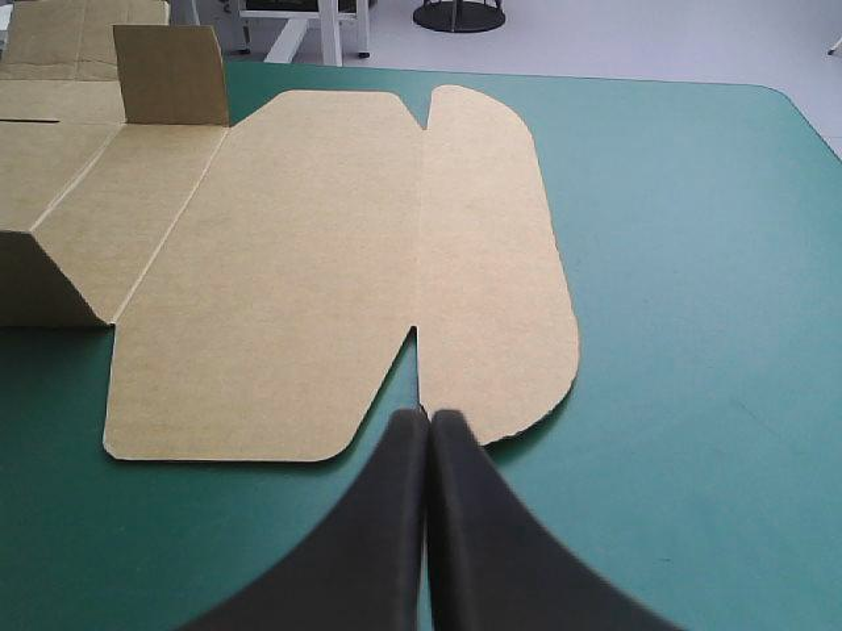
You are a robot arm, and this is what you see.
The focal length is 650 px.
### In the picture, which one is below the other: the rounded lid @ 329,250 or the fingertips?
the fingertips

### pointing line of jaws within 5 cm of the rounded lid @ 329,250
no

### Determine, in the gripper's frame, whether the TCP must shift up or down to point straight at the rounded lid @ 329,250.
down

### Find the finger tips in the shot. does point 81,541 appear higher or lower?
lower

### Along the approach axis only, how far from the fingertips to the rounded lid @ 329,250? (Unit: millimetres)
326 mm

